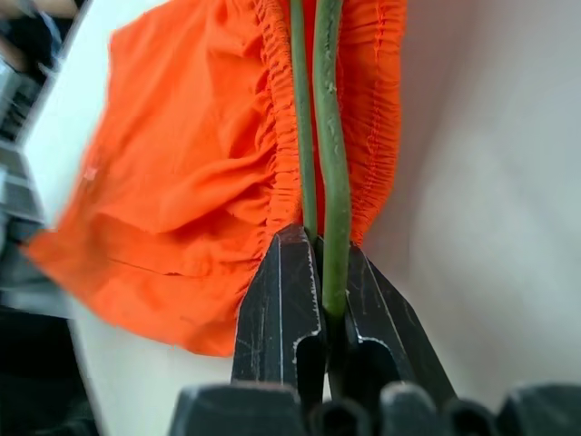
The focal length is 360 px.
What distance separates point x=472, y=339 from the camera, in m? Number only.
0.107
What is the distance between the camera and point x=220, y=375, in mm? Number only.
138
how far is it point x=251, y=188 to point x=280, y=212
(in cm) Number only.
2.7
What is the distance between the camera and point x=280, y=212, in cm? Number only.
10.9
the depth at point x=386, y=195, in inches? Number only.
4.2
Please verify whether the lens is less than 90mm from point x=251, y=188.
Nope.
